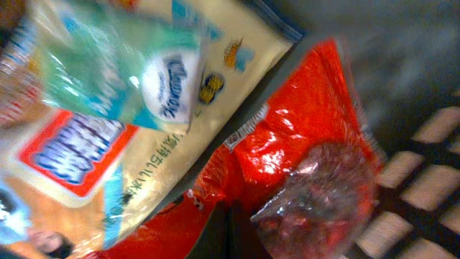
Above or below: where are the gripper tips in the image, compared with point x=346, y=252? In the image, the gripper tips are above point x=346, y=252.
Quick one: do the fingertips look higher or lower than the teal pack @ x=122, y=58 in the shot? The fingertips are lower in the shot.
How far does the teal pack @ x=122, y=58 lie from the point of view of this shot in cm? Close to 10.2 cm.
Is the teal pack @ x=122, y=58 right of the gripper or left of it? Left, I think.
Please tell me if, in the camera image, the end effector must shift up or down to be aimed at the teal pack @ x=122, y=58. Up, in the camera frame.
